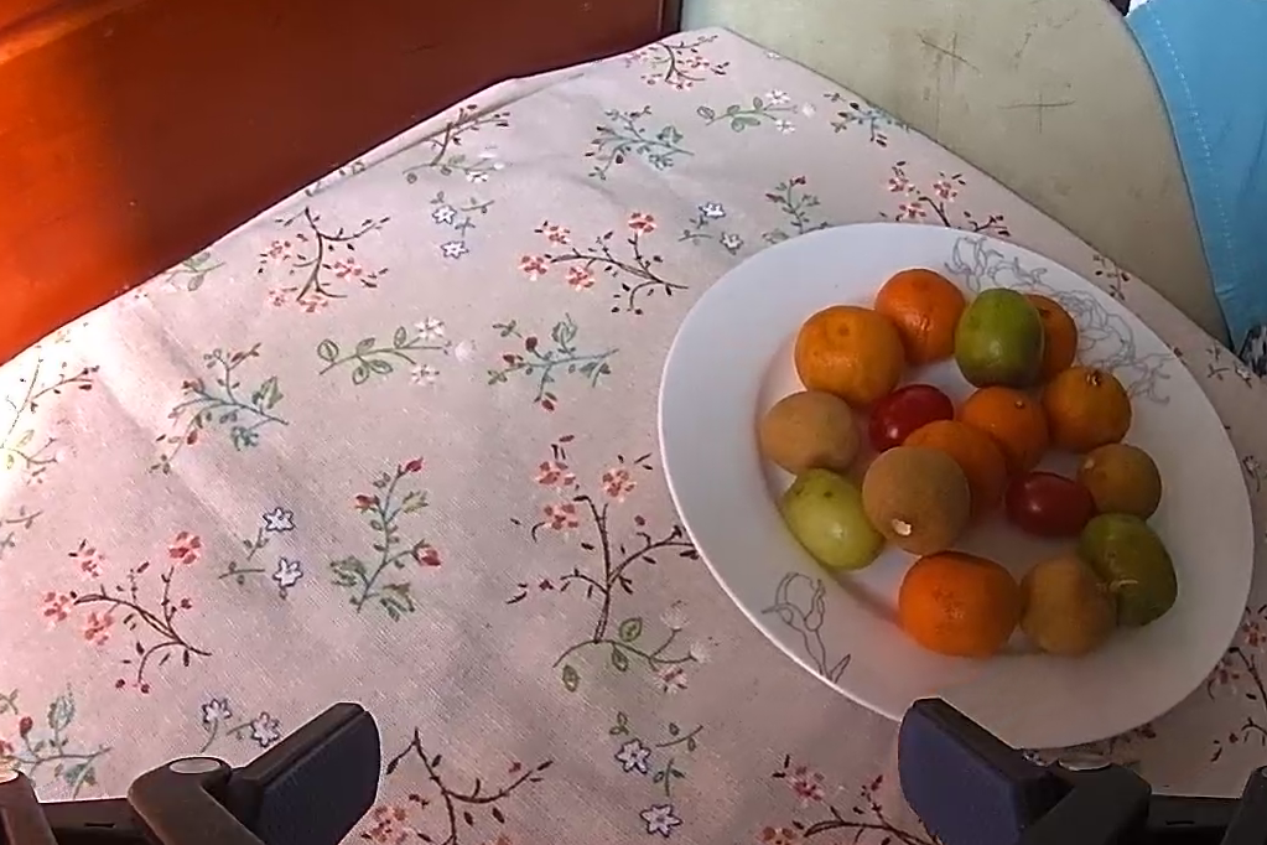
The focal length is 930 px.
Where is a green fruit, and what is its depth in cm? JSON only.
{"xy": [822, 511], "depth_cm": 24.7}
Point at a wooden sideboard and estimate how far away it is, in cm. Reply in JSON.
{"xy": [58, 57], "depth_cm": 23.6}
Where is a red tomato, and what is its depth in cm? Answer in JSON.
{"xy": [904, 410], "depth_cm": 27.2}
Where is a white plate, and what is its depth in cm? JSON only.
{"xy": [726, 371], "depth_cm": 28.9}
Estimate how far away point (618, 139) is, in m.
0.37
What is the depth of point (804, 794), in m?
0.22
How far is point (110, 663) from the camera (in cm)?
22.5
